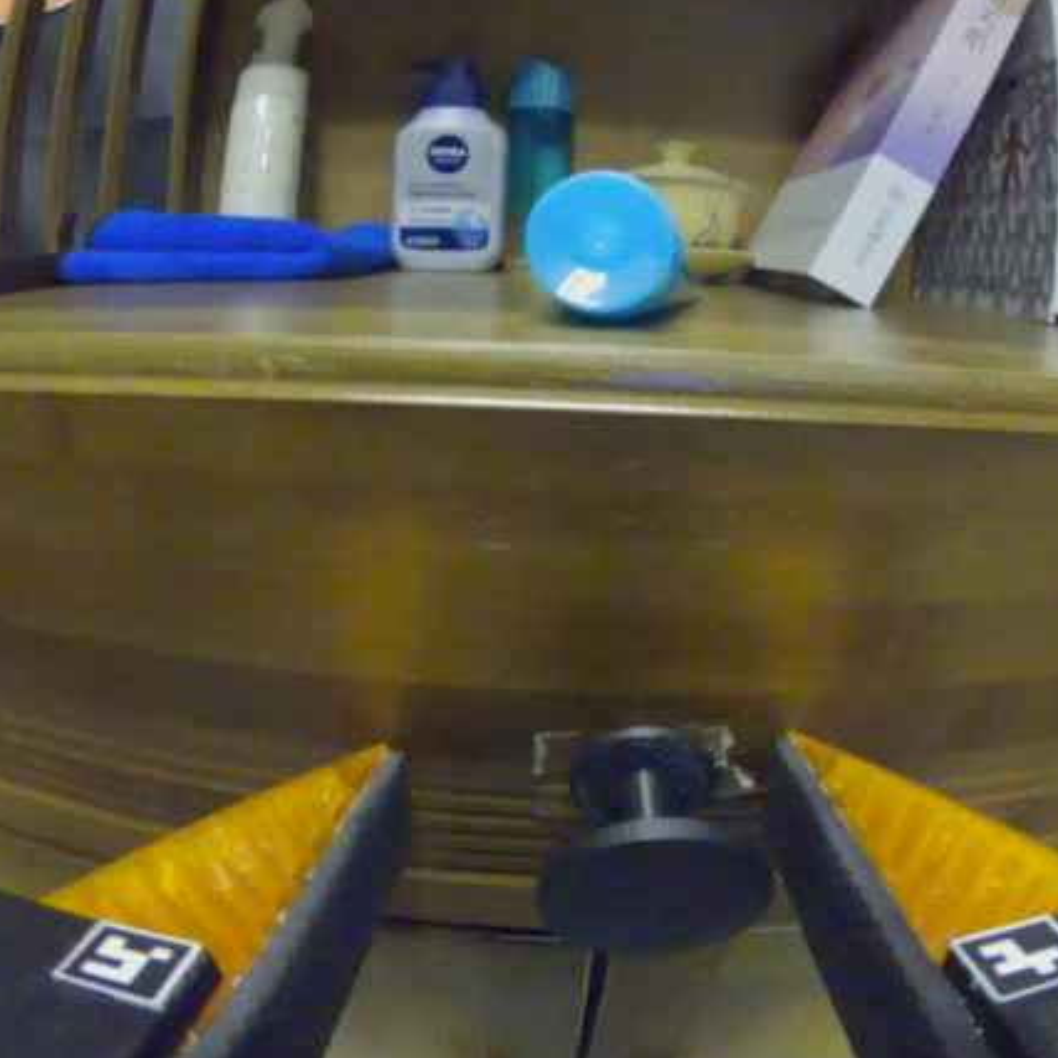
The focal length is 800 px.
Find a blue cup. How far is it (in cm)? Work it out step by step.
Location: (603, 246)
Edge pixels: (528, 269), (679, 228)
Apparent span = √((679 − 528)² + (269 − 228)²) = 156 px
Actual span ≈ 3.1 cm
Depth = focal length × actual span / apparent span = 800 × 3.1 / 156 = 15.9 cm
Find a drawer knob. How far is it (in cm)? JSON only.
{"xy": [652, 841], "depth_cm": 10.0}
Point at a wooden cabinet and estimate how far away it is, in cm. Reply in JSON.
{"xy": [595, 556], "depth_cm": 12.5}
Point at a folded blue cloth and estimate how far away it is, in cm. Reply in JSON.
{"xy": [209, 236], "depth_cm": 31.6}
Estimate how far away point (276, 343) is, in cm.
12.3
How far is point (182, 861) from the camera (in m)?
0.088
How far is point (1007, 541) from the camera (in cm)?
12.6
